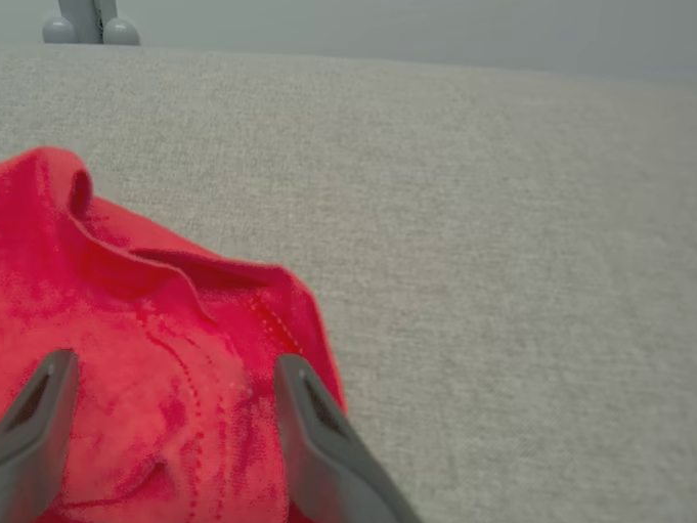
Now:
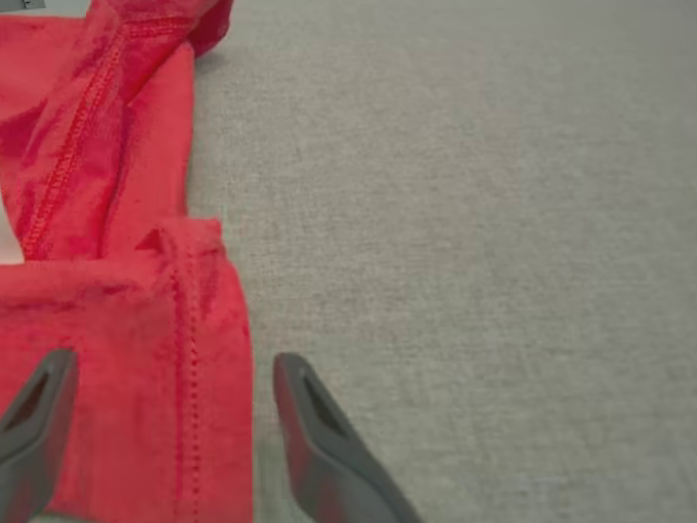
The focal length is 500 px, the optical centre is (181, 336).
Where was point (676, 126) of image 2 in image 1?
out of view
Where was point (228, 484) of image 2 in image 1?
moved
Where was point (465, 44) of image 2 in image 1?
[685, 257]
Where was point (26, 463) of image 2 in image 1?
on the gripper
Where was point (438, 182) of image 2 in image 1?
out of view
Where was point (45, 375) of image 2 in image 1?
on the gripper
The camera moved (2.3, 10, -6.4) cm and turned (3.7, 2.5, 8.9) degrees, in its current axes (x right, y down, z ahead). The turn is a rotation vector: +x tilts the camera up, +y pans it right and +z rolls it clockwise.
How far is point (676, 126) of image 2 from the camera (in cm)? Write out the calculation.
In image 1: out of view, so can't triangulate
Depth: about 18.7 cm
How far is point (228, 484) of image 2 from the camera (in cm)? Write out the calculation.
In image 1: it moved, so can't triangulate
Depth: about 11.6 cm
